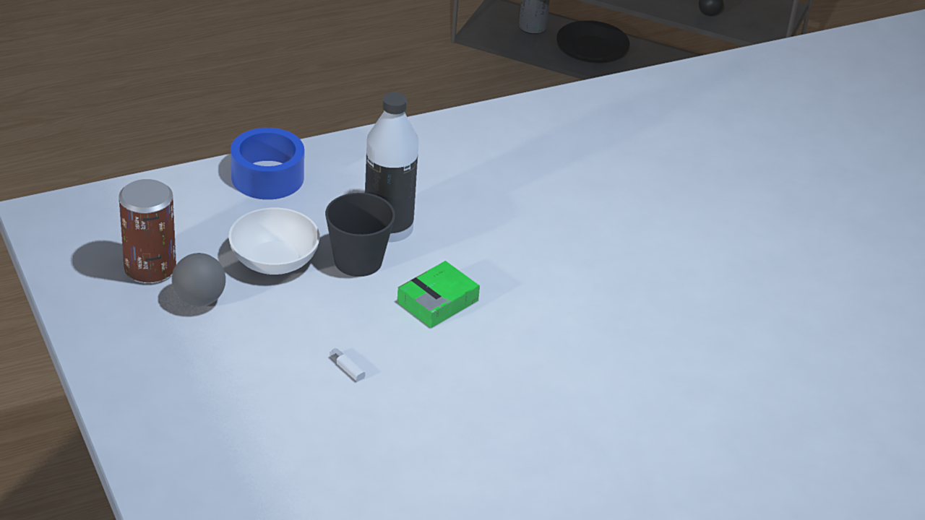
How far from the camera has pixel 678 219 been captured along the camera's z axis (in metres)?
2.413

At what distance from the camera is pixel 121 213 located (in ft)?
7.164

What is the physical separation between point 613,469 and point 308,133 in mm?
1881

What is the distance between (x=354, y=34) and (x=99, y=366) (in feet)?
6.843

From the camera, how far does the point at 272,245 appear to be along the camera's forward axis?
2307mm

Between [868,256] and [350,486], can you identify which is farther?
[868,256]

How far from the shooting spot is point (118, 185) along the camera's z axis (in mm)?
2388

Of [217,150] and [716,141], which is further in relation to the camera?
[217,150]

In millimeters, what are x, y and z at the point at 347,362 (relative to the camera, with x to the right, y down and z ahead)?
(-139, 123, 2136)

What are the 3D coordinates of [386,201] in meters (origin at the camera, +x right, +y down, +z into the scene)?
(-0.098, -0.076, 2.274)

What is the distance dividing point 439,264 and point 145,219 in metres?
0.375

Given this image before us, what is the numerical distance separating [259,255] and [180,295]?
14.6cm

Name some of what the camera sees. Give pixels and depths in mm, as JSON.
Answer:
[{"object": "box", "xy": [438, 294], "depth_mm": 2219}, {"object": "cup", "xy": [359, 232], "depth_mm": 2309}]

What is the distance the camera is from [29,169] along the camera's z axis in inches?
142.57

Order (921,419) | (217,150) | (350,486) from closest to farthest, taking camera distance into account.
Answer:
1. (350,486)
2. (921,419)
3. (217,150)

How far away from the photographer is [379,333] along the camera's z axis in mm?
2196

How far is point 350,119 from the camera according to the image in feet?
12.567

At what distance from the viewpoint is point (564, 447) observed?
2066 mm
